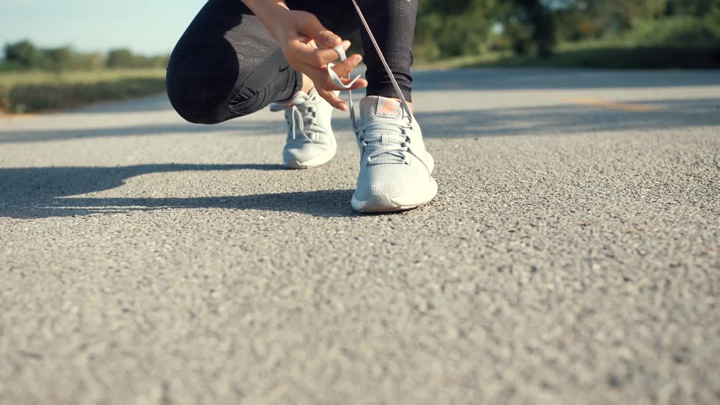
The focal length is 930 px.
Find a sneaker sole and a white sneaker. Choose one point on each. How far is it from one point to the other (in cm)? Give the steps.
Sneaker sole: at (395, 202), depth: about 106.5 cm
White sneaker: at (391, 159), depth: about 110.0 cm
Gap in the image plane: about 5.1 cm
Depth gap = 110.0 - 106.5 = 3.5 cm
Straight-line distance = sqrt(gap in the image plane^2 + depth gap^2) = sqrt(5.1^2 + 3.5^2) = 6.2 cm
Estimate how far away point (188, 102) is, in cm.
120.3
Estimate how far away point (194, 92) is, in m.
1.194
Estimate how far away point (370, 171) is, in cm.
108.8
